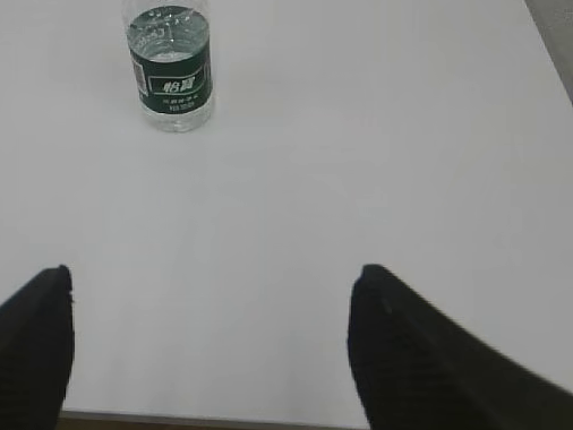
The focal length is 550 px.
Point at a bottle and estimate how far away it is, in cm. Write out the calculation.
Location: (168, 31)
Opposite edges: (123, 28), (207, 19)
Apparent size = √((207 − 123)² + (28 − 19)²) = 84 px
Real size ≈ 5.7 cm
Depth = focal length × real size / apparent size = 550 × 5.7 / 84 = 37.3 cm
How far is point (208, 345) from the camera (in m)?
0.338
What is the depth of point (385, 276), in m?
0.110
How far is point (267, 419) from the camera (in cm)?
31.2
